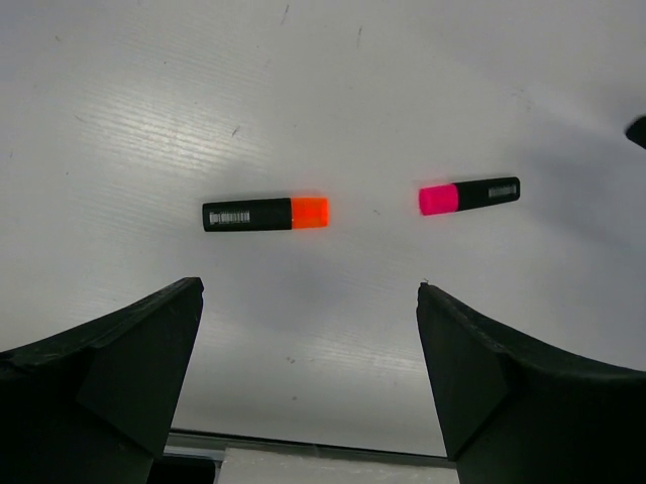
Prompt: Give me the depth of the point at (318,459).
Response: about 39.5 centimetres

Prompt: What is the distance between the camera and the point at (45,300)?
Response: about 31.7 centimetres

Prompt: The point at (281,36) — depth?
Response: about 32.3 centimetres

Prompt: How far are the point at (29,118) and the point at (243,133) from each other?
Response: about 15.7 centimetres

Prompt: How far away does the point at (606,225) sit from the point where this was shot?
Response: about 43.2 centimetres

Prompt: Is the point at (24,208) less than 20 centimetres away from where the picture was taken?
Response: no

